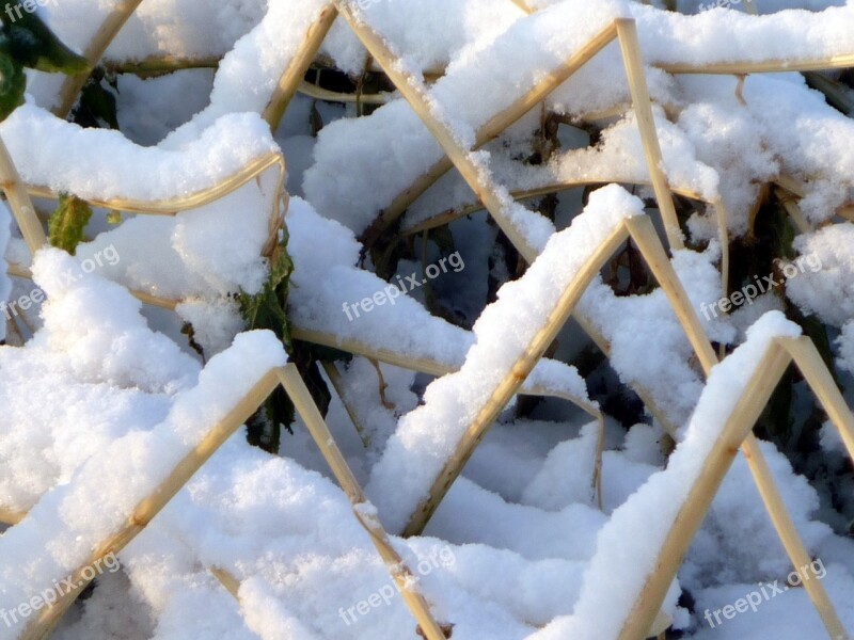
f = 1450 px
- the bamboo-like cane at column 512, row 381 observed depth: 76.6 centimetres
